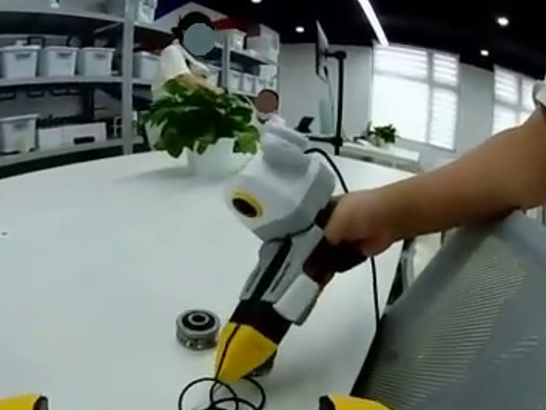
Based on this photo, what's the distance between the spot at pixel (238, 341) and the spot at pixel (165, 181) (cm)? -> 76.9 centimeters or so.
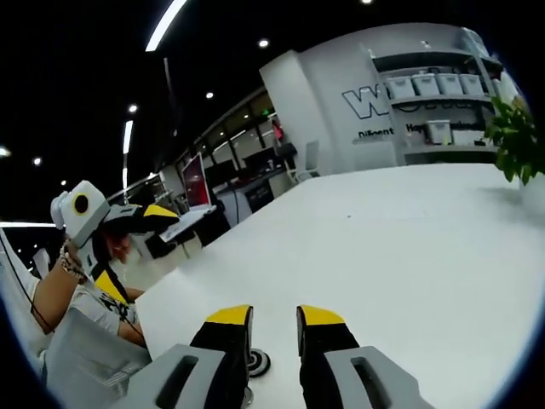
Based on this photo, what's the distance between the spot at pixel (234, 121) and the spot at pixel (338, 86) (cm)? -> 258.8 centimeters or so.
